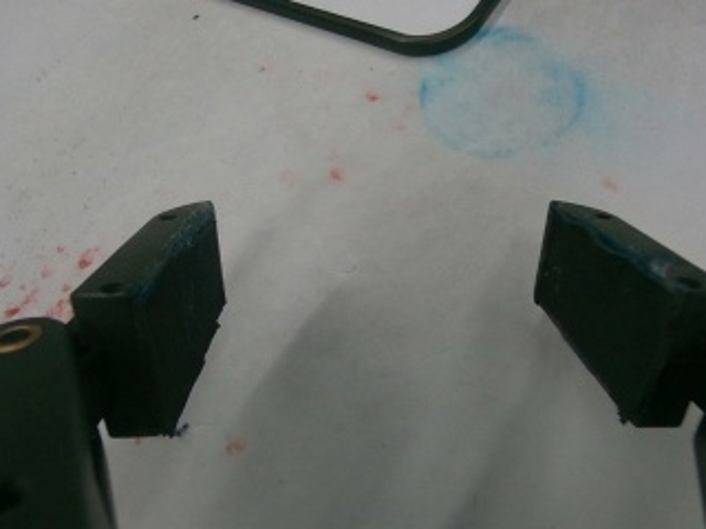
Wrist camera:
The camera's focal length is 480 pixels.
How far is pixel (570, 256) from me, looking through this camera?
Approx. 88 millimeters.
From this vantage point, how far off is pixel (7, 309)?
Approx. 137 millimeters.
What is the distance between the camera and pixel (526, 285)?
Approx. 111 millimeters.
depth from camera for pixel (51, 184)
Approx. 155 millimeters.
